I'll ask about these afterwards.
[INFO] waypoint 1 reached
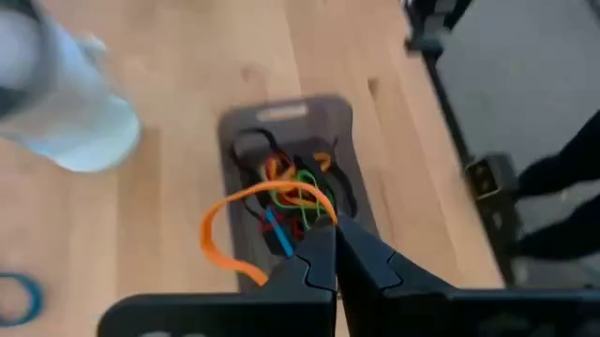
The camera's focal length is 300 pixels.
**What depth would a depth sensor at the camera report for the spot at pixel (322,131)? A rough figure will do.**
about 15 inches

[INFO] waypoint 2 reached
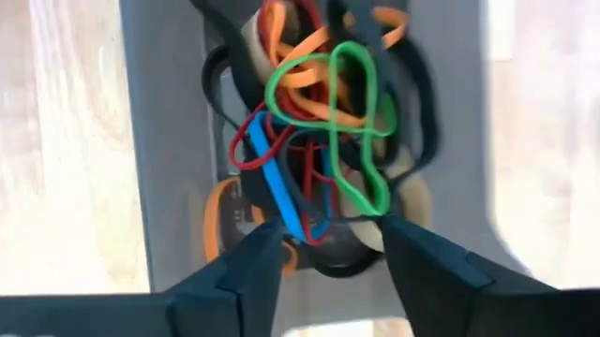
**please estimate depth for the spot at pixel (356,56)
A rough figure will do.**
about 5 inches

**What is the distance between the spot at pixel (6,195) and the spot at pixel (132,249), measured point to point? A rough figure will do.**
about 3 inches

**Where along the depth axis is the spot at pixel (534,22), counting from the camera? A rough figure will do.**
about 7 inches

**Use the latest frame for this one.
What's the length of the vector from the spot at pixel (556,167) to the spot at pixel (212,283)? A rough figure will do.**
about 9 inches

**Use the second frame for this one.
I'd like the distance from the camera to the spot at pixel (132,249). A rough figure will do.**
about 7 inches

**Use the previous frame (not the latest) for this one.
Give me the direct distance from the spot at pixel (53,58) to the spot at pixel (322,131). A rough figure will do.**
about 10 inches

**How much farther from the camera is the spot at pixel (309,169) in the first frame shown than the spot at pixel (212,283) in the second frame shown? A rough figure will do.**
10 inches

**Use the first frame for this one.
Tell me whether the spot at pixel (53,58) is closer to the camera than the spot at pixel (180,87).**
yes

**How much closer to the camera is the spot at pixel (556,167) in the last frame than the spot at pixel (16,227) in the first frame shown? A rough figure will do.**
5 inches

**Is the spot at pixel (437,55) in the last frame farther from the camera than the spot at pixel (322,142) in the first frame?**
no

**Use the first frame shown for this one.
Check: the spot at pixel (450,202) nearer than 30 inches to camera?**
yes

